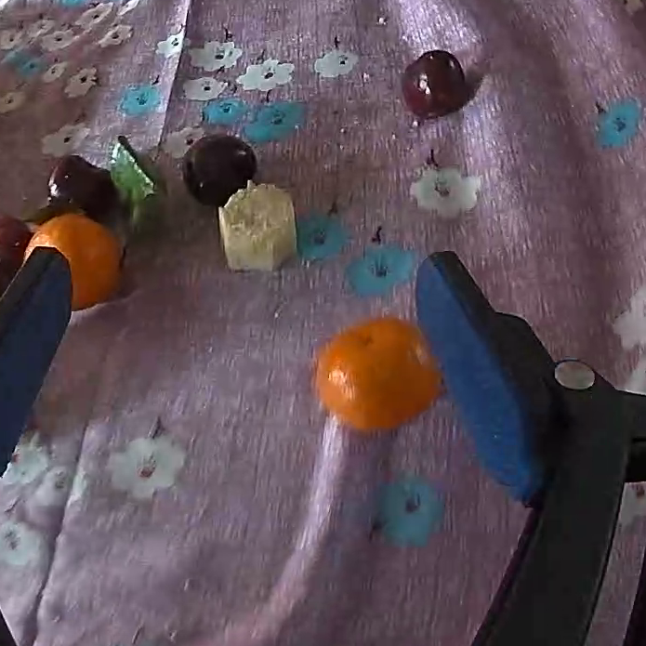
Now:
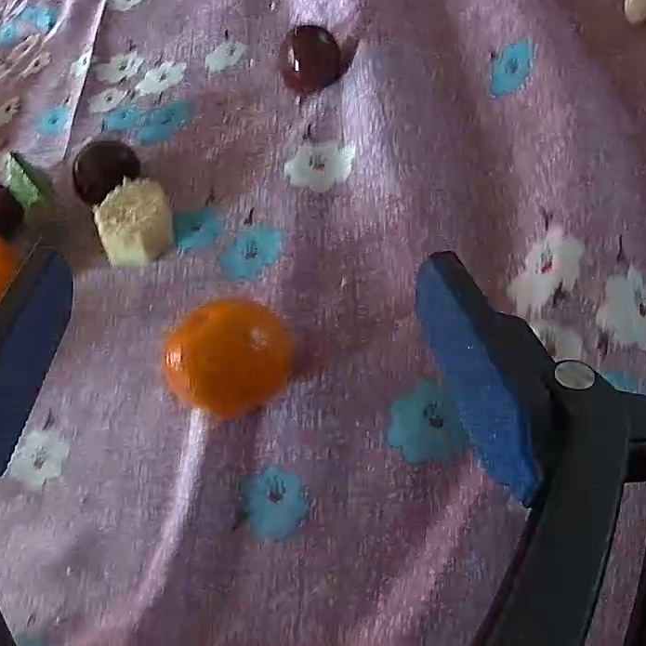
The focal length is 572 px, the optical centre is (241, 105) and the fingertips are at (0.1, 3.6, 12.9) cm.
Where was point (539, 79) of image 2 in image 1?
out of view
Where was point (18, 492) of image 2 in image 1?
[122, 502]
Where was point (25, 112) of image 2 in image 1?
[105, 86]
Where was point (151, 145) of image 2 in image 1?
[261, 145]
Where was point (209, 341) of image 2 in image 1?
[385, 359]
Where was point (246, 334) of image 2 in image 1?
[413, 353]
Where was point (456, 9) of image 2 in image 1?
[563, 57]
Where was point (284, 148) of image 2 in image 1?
[407, 169]
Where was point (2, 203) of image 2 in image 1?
[97, 186]
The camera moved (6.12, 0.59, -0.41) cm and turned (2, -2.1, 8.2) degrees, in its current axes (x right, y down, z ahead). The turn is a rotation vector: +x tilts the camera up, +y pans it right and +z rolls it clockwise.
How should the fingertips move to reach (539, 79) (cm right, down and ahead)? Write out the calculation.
Match in image 1: out of view, so can't triangulate
Depth by eye ≈ 17.9 cm
Right of the camera ≈ 10.3 cm
Down from the camera ≈ -0.9 cm
From the fingertips = (right, down, depth) - fingertips = (10.3, -0.9, 17.9) - (0.1, 3.6, 12.9) = (10.2, -4.5, 5.0) cm
Would the fingertips close on that exact spot? no
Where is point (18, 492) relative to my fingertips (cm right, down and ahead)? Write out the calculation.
Match in image 1: (122, 502)
Lens distortion: too large to triangulate
Depth by eye ≈ 14.9 cm
Right of the camera ≈ -7.5 cm
Down from the camera ≈ 13.0 cm
From the fingertips = (right, down, depth) - fingertips = (-7.5, 13.0, 14.9) - (0.1, 3.6, 12.9) = (-7.6, 9.4, 2.0) cm
Would the fingertips close on that exact spot? no
